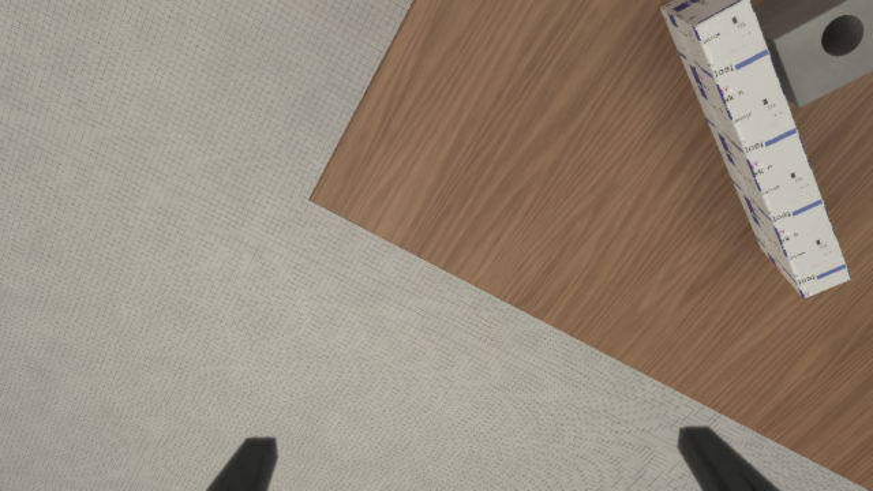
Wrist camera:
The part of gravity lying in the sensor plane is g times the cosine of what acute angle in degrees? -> 63
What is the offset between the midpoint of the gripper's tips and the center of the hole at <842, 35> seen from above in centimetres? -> 23
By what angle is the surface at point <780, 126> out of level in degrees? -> 0
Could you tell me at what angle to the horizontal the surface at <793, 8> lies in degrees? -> 90
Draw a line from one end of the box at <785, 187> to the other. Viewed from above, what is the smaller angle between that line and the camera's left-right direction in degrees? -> 60
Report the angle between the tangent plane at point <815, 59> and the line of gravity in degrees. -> 90
